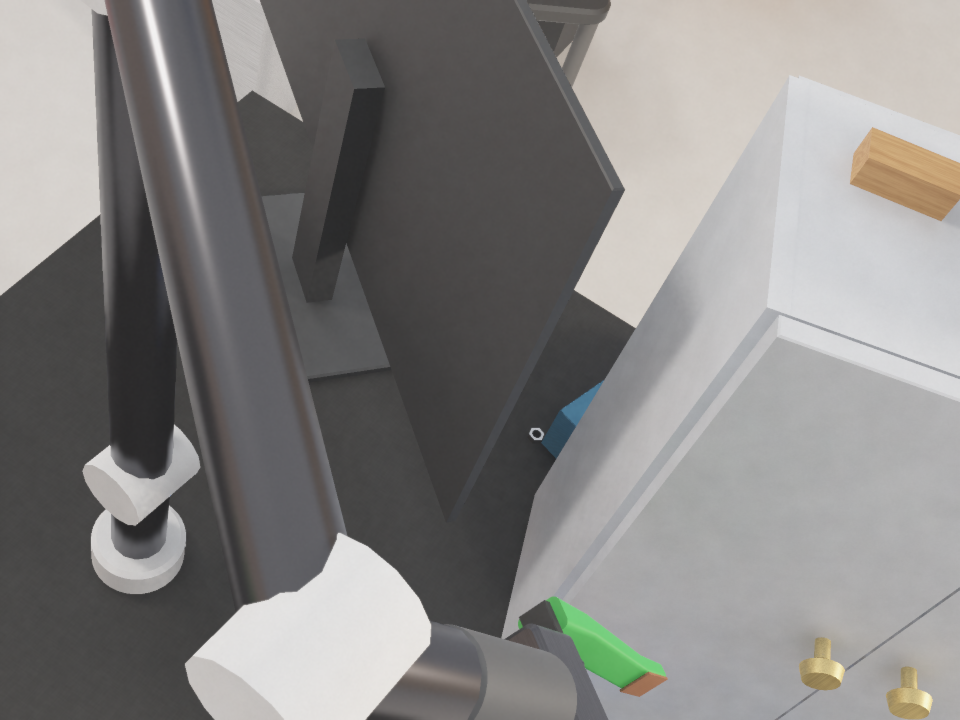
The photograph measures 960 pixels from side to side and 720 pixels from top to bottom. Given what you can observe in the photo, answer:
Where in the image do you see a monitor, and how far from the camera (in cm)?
(435,208), 84.2 cm

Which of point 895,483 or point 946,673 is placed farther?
point 946,673

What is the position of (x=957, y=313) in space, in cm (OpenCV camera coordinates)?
(23.8, -2.3, 58.1)

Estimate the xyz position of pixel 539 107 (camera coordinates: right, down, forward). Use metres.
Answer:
(0.034, -0.146, 0.673)

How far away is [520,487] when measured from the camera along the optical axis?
1055 millimetres

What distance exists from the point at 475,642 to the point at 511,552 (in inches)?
23.15

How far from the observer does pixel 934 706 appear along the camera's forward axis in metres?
0.781

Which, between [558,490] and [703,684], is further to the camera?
[558,490]

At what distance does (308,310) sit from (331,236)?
0.315 ft

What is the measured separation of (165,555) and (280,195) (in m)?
0.418

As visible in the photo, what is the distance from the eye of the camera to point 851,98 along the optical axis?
2.174ft

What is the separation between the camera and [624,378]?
82.9 centimetres

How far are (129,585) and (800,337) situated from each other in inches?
22.59

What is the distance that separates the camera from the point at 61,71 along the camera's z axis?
2.064m

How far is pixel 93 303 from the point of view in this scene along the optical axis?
1052 millimetres

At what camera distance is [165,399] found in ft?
2.393

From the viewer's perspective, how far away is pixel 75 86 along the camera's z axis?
6.732ft

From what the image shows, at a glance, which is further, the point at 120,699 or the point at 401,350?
the point at 401,350
